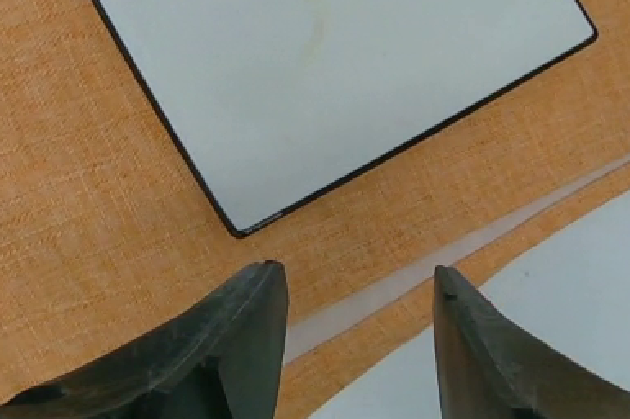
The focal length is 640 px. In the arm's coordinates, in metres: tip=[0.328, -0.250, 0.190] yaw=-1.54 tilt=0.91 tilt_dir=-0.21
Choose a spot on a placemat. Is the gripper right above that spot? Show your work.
Placemat: pixel (33, 226)
Where the gripper would land: (271, 232)
Gap right in the picture ≈ -0.102 m
Gap up in the picture ≈ 0.004 m
Picture right, in the arm's axes = (cos(yaw), sin(yaw)) = (cos(-1.54), sin(-1.54)) = (0.031, -1.000)
Picture up, in the arm's axes = (-sin(yaw), cos(yaw)) = (1.000, 0.031)
Move = gap right × picture right + gap up × picture up = -0.102 × (0.031, -1.000) + 0.004 × (1.000, 0.031) = (0.001, 0.102) m
Target = tip + move = (0.328, -0.250) + (0.001, 0.102) = (0.329, -0.148) m
Length of the move = √(0.001² + 0.102²) = 0.102 m
Lined up (within 0.02 m)? 0.102 ≥ 0.02, so no
